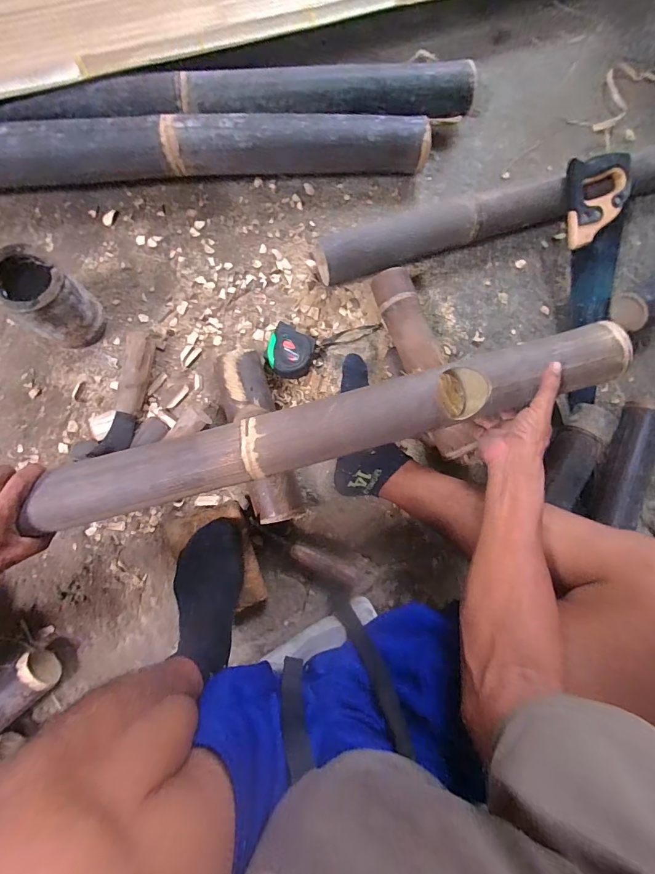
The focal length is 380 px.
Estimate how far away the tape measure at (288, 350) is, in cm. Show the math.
Edges: (300, 332), (278, 376)
Physical span: about 8.4 cm
Span in pixels = sqrt((300 - 278)^2 + (376 - 332)^2) = 49 px
Depth = focal length * physical span / span in pixels = 380 * 8.4 / 49 = 65.1 cm
